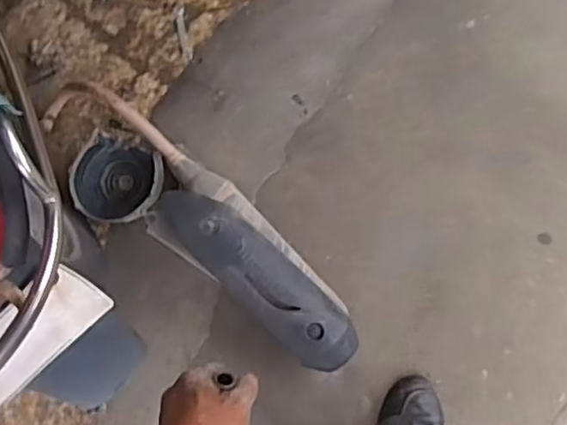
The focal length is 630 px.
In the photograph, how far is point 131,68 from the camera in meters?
1.25

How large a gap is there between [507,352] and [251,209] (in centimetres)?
57.5

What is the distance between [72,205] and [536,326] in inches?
35.63

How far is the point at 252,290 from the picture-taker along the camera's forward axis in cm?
101.5

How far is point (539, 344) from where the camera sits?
4.068 feet

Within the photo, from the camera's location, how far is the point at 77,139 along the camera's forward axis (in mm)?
1243

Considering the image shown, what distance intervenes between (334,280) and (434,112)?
0.37m

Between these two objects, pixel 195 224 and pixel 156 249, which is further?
pixel 156 249

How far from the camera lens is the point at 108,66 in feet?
4.10

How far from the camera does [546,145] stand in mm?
1243

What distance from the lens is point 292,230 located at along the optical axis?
119.7 centimetres

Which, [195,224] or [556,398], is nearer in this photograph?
[195,224]

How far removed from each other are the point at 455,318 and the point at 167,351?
0.55m

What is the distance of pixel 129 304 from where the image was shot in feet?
3.87

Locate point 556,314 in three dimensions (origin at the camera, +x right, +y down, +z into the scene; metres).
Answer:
(0.526, 0.198, 1.246)

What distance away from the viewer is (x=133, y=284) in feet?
3.88

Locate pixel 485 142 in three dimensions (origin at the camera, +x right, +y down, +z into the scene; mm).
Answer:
(386, -134, 1229)

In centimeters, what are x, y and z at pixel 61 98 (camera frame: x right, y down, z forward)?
(-44.3, -22.8, 123.0)

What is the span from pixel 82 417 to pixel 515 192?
931 millimetres

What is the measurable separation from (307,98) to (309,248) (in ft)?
0.94
